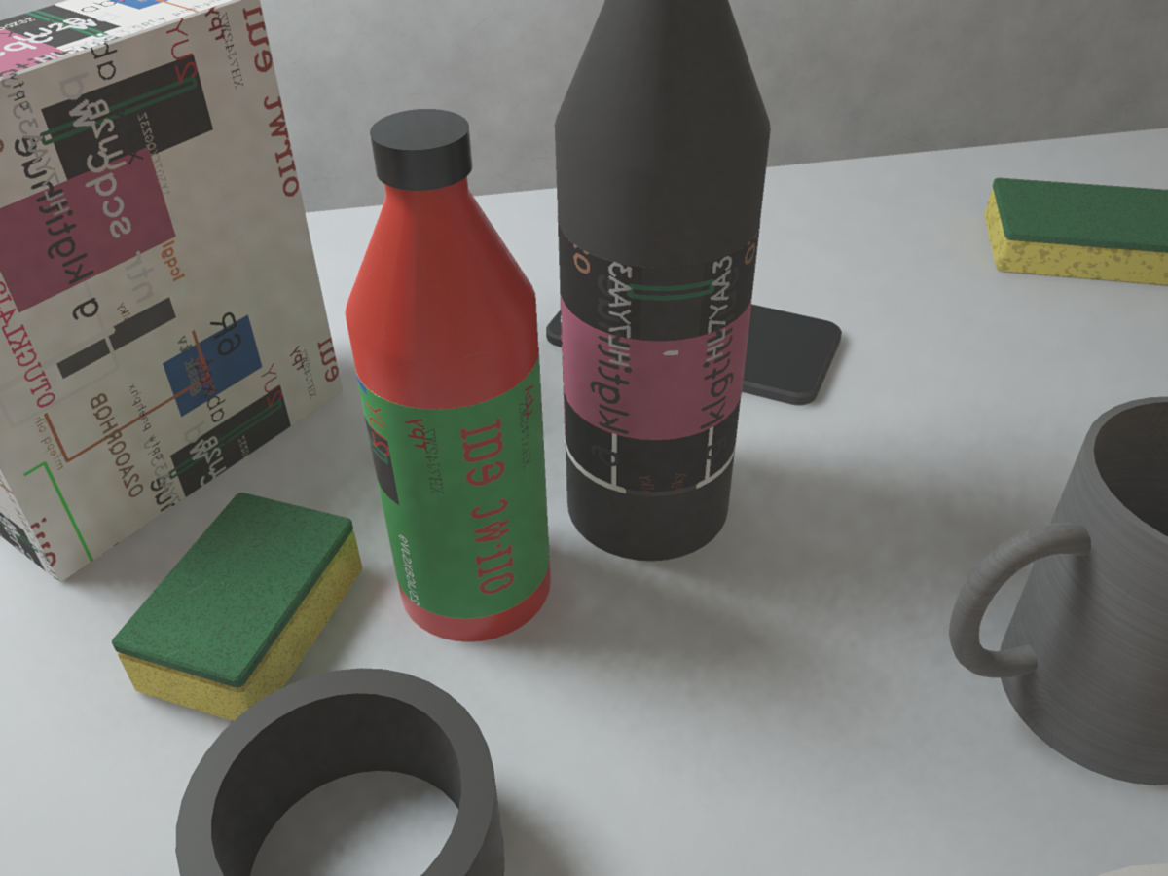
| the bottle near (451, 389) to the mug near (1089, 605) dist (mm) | 223 |
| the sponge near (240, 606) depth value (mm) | 392 |
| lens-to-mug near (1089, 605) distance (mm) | 336 |
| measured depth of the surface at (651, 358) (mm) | 378 |
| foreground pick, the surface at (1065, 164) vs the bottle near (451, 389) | bottle near (451, 389) |
